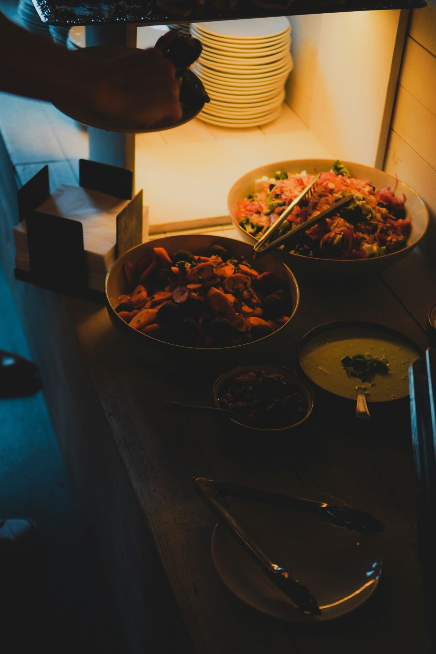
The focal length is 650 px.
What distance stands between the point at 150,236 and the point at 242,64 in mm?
657

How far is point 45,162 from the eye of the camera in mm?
1852

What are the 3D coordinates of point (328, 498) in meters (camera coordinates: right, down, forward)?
(0.17, 0.27, 1.01)

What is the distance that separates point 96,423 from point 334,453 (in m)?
0.50

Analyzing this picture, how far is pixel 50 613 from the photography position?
164cm

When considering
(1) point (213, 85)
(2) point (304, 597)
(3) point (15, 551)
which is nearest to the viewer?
(2) point (304, 597)

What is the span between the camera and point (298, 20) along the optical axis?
202cm

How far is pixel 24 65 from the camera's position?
3.15 ft

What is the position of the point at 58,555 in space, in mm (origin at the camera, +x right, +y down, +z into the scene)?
(-438, 626, 1775)

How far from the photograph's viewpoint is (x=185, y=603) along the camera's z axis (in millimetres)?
901

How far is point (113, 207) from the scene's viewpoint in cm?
153

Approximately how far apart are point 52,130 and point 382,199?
1.06m

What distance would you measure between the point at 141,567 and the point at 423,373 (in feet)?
2.45

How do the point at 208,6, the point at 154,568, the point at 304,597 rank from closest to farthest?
1. the point at 304,597
2. the point at 154,568
3. the point at 208,6

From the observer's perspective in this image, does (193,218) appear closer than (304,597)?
No

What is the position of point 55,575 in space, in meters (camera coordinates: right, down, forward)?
(-0.43, 0.66, 1.73)

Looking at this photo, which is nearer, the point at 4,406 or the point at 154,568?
the point at 154,568

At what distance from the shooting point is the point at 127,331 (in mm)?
1184

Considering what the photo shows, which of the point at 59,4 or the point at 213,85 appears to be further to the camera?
the point at 213,85

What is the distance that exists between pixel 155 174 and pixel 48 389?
0.73m

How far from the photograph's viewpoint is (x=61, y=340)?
5.18 ft

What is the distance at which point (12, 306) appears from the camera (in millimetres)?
2521

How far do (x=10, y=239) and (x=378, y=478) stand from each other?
58.5 inches
